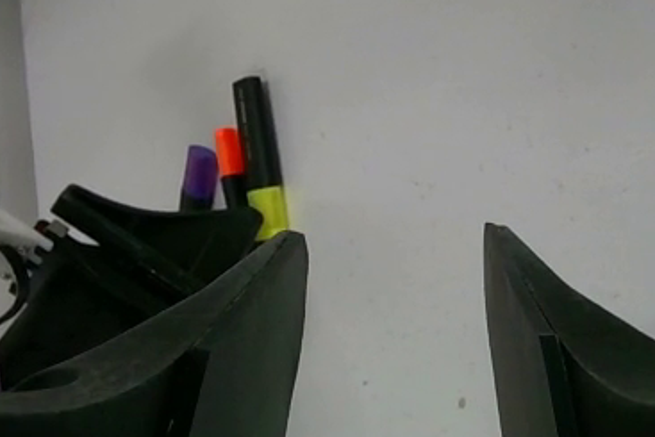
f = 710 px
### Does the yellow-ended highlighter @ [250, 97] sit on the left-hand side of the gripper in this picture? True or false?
True.

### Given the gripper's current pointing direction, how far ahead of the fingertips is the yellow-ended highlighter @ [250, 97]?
It's 23.3 cm.

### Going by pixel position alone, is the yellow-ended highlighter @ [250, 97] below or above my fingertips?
The yellow-ended highlighter @ [250, 97] appears above the fingertips in the photo.

